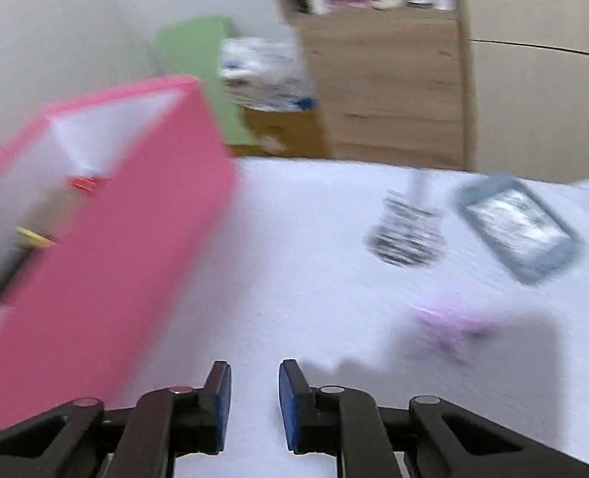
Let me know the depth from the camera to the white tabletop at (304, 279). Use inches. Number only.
11.8
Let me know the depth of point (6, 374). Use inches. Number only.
6.8
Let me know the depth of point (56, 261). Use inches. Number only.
8.0
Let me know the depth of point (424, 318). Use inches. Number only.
10.0
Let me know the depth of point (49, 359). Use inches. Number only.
7.9
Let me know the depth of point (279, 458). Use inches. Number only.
8.3
